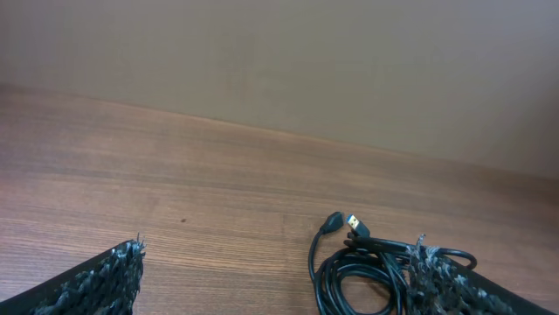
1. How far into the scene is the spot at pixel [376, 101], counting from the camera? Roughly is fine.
62 centimetres from the camera.
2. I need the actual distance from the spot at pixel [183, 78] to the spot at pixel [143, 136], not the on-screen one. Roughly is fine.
I'd say 16 centimetres.
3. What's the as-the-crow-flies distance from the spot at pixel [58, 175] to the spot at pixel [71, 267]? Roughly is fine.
Best guess: 15 centimetres.
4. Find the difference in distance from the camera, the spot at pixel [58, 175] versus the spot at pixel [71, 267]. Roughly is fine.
Looks like 10 centimetres.
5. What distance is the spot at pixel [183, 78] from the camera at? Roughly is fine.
Maybe 56 centimetres.
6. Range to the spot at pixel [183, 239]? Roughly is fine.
Its depth is about 31 centimetres.
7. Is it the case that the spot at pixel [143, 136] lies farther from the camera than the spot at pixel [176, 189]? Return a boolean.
true
